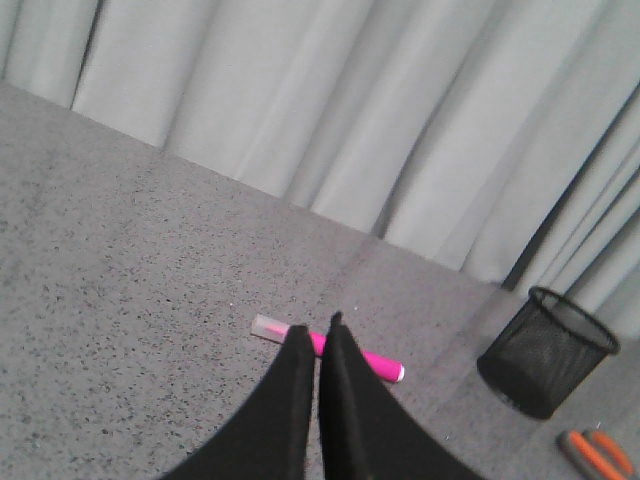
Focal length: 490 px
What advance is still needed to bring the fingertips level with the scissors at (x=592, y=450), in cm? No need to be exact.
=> 23 cm
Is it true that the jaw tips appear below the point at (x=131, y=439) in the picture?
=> no
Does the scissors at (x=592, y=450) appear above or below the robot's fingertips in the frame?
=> below
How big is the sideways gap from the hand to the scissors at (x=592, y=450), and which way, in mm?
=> 237 mm right
